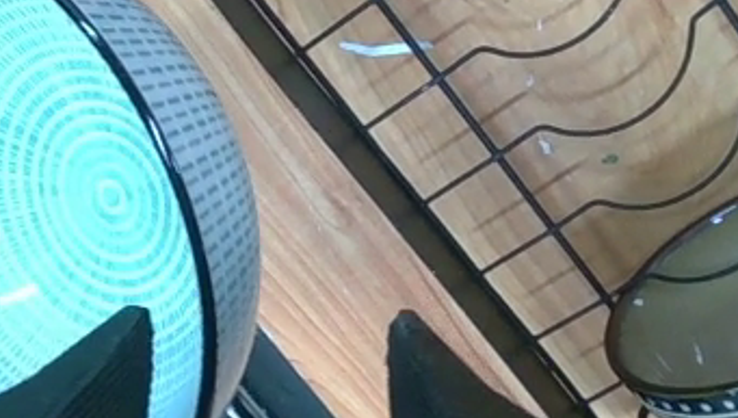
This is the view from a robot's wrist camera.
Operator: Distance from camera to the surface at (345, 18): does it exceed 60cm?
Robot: no
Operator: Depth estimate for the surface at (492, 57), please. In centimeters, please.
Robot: 35.0cm
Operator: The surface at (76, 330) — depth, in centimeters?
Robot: 18.1cm
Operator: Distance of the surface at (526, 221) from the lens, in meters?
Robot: 0.372m
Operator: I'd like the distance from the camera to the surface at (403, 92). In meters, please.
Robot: 0.354m
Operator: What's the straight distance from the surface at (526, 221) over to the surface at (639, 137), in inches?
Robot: 2.1in
